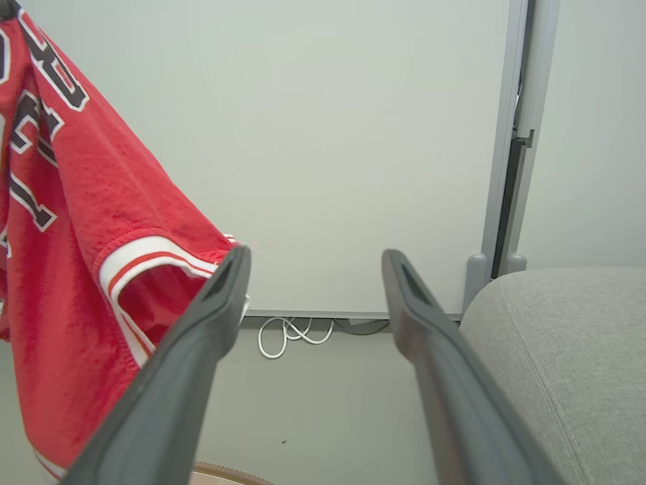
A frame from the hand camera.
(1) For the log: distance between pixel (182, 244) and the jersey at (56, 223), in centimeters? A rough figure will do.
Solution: 7cm
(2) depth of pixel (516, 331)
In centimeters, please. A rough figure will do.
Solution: 37cm
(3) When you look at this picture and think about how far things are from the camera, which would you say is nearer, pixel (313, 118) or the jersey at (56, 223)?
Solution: the jersey at (56, 223)
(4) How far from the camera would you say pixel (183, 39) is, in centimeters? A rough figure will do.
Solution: 63cm
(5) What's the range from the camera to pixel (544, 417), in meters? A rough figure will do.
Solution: 0.28m
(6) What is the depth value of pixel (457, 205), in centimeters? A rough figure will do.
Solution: 69cm
